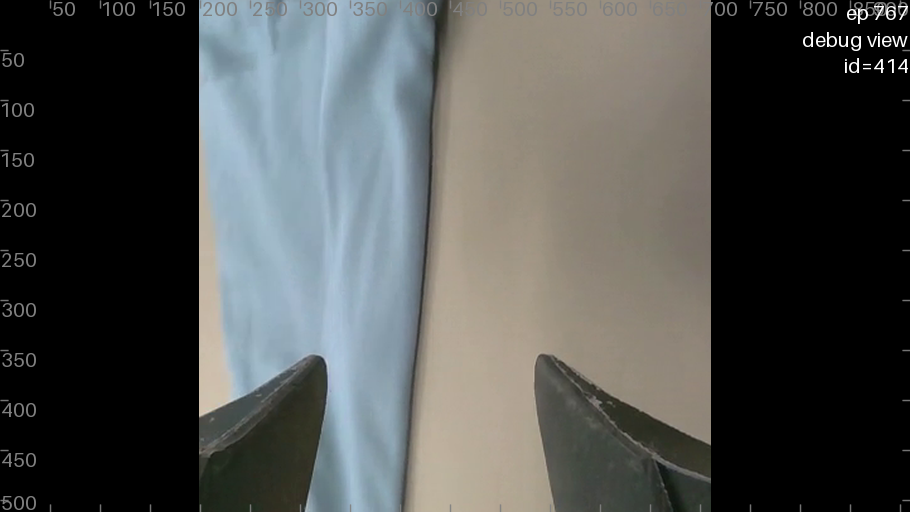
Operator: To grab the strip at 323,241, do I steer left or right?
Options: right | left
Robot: left
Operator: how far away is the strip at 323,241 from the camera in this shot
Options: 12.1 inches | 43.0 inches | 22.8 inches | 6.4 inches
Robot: 12.1 inches
